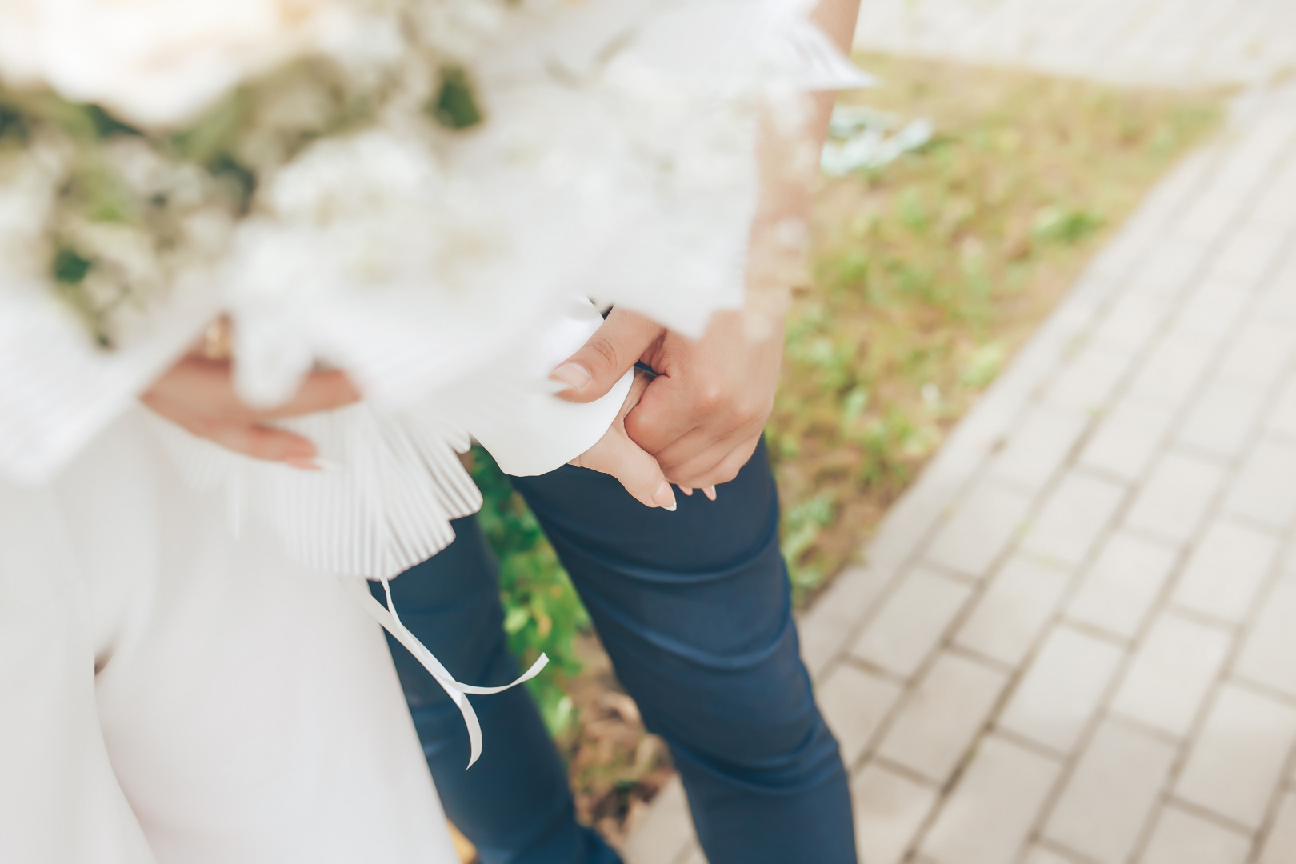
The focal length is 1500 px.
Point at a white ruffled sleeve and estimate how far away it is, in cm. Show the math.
Pixel: (549, 414)
Edge pixels: (516, 476), (598, 311)
Size in the image = √((598 - 516)² + (476 - 311)²) = 184 px
Actual size ≈ 11.1 cm
Distance = focal length · actual size / size in the image = 1500 · 11.1 / 184 = 90.5 cm
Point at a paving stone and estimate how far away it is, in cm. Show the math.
Pixel: (942, 717)
Edge pixels: (905, 766), (982, 665)
Size in the image = √((982 - 905)² + (766 - 665)²) = 127 px
Actual size ≈ 13.6 cm
Distance = focal length · actual size / size in the image = 1500 · 13.6 / 127 = 160.6 cm
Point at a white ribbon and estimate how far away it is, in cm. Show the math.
Pixel: (441, 670)
Edge pixels: (358, 594), (481, 727)
Size in the image = √((481 - 358)² + (727 - 594)²) = 181 px
Actual size ≈ 11.6 cm
Distance = focal length · actual size / size in the image = 1500 · 11.6 / 181 = 96.1 cm
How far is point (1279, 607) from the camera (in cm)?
166.1
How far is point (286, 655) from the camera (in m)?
0.911
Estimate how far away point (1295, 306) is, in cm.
210.3
